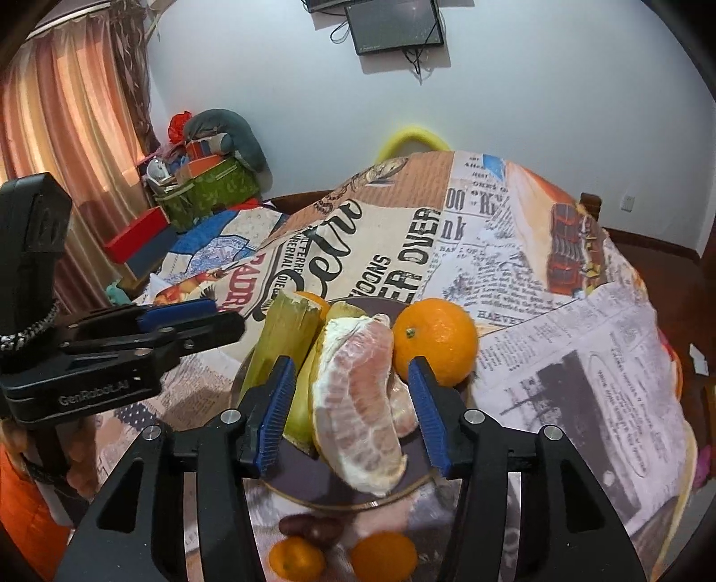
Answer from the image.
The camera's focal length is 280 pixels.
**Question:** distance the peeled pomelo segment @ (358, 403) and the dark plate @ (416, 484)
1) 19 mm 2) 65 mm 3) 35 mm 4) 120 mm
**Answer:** 2)

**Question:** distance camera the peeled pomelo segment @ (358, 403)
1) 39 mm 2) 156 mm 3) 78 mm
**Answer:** 2)

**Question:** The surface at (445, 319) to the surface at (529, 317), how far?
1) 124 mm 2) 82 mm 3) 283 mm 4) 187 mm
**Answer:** 1)

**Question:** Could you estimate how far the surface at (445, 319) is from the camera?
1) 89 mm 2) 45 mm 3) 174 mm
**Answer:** 3)

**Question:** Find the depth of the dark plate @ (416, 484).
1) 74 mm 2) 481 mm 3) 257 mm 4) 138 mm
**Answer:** 4)

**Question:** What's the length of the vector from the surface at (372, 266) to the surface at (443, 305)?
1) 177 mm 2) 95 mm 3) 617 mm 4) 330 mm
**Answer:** 1)

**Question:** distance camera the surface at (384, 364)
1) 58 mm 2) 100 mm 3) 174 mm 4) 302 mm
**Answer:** 3)

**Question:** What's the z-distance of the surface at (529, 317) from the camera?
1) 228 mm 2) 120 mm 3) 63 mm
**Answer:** 1)

